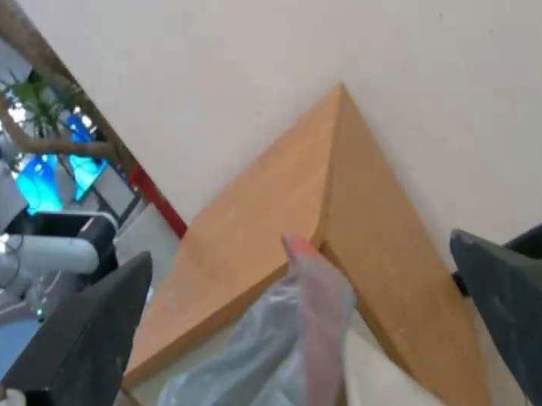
Q1. What is the depth value of the point at (x=148, y=358) in metres? Round it. Tell me briefly.
A1. Roughly 0.50 meters.

Q2. In this picture, how far from the camera is the point at (x=130, y=246) in metres? Round it. Tell me briefly.
A2. I'd say 1.22 meters.

Q3. Quick one: depth of the point at (x=215, y=104) in metres? Round it. Tell me briefly.
A3. I'd estimate 0.72 meters.

Q4. In this picture, how far from the camera is the point at (x=10, y=252) in metres? Round it. Tell me briefly.
A4. Its depth is about 1.65 meters.

Q5. Find out if the point at (x=12, y=252) is farther than 3.6 meters from the camera
A5. no

Q6. What's the as-the-crow-flies distance from the point at (x=467, y=110) to the point at (x=10, y=252) in metres? Round it. Tell me briefly.
A6. Around 1.84 meters, point to point.

